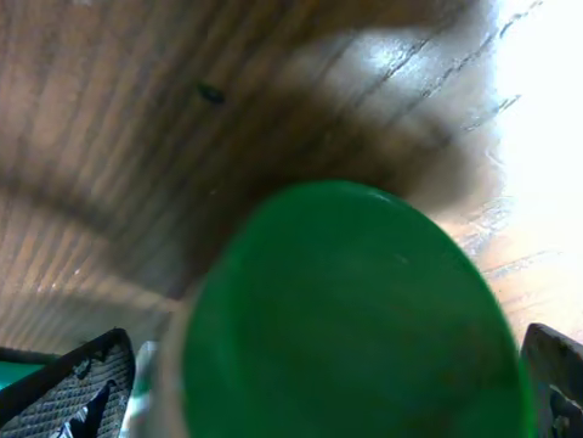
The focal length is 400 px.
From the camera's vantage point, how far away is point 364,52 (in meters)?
0.064

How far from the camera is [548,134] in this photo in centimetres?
7.7

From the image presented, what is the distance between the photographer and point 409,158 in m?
0.083

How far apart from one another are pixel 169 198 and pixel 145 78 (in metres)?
0.033

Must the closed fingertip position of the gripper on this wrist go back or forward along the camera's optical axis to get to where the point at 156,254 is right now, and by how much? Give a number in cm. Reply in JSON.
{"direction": "forward", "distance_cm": 2.0}

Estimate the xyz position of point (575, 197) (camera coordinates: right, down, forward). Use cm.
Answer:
(7.1, -0.5, 9.3)

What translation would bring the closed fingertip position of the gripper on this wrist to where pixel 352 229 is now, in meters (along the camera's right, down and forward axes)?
(0.006, -0.032, -0.014)

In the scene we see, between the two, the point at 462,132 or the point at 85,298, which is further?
the point at 85,298

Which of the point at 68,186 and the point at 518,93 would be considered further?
the point at 68,186

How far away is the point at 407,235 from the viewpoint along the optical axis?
8.4 cm

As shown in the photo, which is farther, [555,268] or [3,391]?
[555,268]

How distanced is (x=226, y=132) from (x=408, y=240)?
4.4 centimetres

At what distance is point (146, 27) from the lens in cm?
6.2

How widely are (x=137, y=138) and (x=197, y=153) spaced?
0.012m

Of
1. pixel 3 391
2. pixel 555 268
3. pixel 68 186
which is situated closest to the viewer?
pixel 3 391

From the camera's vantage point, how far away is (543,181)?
0.088 m

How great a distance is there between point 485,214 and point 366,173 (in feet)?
0.121

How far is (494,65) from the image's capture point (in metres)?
0.065

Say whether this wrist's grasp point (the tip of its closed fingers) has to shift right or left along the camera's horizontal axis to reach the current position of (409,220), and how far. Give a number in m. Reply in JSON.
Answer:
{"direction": "right", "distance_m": 0.019}

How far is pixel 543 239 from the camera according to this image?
10.8 centimetres

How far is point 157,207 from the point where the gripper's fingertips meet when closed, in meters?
0.054

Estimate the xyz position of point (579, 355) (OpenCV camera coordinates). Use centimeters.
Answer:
(5.6, 2.6, 7.1)

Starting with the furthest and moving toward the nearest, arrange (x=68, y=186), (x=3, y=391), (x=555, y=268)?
1. (x=555, y=268)
2. (x=68, y=186)
3. (x=3, y=391)

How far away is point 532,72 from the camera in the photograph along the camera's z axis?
0.066m

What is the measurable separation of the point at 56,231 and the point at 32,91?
0.045 metres

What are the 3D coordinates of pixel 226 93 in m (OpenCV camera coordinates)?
(-0.011, -0.022, 0.071)
